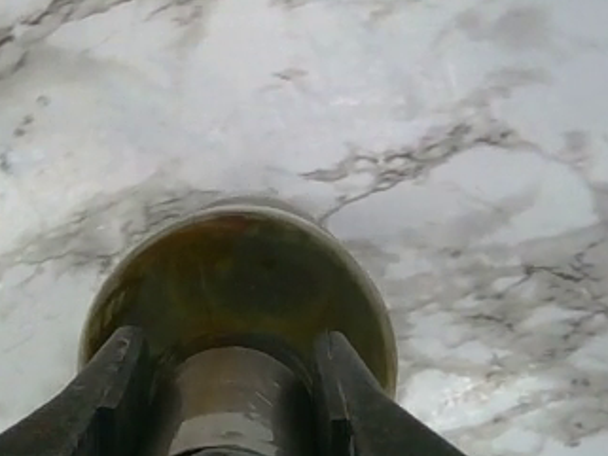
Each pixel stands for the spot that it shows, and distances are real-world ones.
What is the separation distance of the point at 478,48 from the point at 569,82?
0.152 ft

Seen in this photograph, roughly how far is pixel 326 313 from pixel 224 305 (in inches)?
0.90

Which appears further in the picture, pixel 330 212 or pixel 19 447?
pixel 330 212

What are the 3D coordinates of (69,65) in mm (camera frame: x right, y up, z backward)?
(-117, 81, -404)

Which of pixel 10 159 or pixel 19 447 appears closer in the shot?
pixel 19 447

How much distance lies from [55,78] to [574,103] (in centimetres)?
25.3

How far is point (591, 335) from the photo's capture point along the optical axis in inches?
15.81

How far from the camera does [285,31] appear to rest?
1.319 feet

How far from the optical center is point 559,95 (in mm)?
400

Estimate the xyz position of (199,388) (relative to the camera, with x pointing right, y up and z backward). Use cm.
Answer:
(-1.5, -2.2, -11.3)

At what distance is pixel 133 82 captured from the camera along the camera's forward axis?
1.324 ft

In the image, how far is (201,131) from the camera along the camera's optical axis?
0.40 metres

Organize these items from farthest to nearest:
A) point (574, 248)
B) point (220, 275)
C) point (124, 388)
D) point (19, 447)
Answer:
point (574, 248)
point (220, 275)
point (124, 388)
point (19, 447)

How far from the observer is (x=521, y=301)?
40.2 cm

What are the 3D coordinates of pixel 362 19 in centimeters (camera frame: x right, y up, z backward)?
(2.8, 10.1, -40.1)

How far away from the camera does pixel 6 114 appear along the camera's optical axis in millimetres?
405

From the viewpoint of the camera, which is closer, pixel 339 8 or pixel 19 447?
pixel 19 447

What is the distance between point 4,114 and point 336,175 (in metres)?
0.17

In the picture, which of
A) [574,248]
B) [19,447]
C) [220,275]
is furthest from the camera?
[574,248]

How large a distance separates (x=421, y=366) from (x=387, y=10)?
0.17 metres

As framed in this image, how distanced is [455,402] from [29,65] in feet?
0.88

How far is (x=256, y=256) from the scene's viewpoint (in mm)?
173

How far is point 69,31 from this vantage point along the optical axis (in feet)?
1.32
